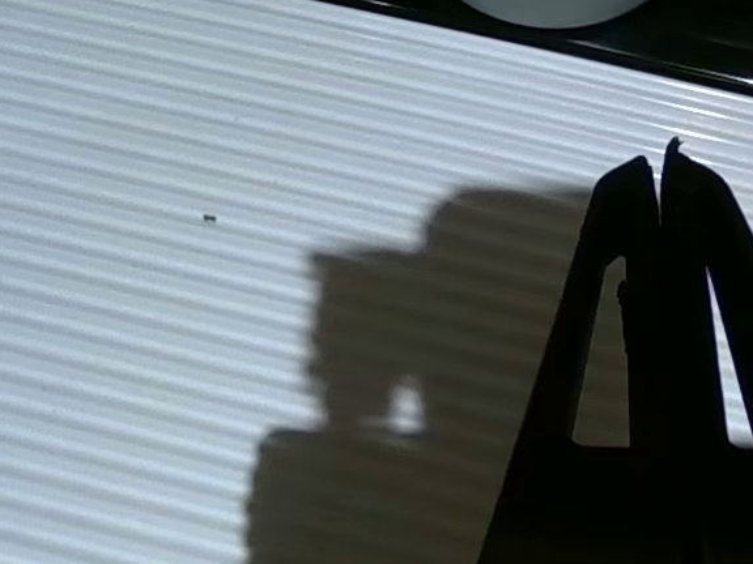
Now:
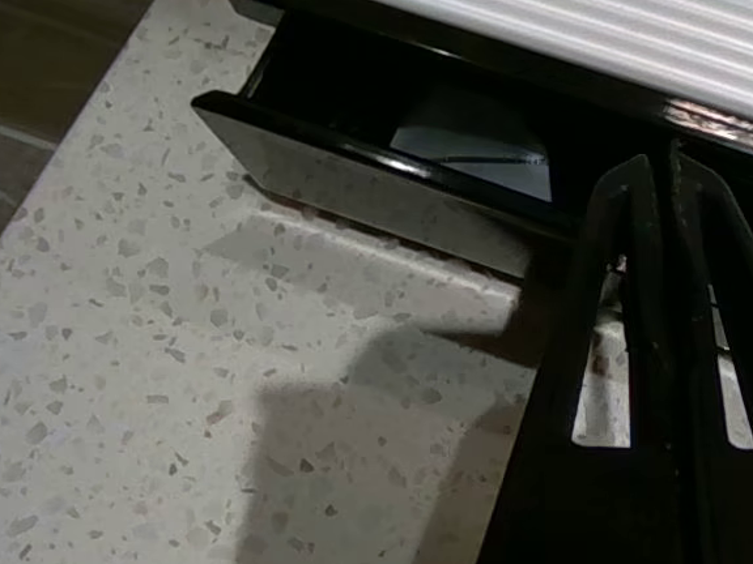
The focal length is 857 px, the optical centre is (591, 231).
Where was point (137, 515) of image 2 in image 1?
out of view
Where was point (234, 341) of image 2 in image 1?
out of view
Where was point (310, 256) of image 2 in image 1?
out of view
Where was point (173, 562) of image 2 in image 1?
out of view
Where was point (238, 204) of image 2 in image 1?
out of view
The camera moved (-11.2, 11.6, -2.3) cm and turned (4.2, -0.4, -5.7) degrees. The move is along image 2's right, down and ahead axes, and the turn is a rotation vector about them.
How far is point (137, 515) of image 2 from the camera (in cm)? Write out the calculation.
Same point in image 1: out of view, so can't triangulate
Estimated depth ≈ 18.3 cm
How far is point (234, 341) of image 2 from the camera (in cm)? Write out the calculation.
Same point in image 1: out of view, so can't triangulate
Estimated depth ≈ 19.4 cm
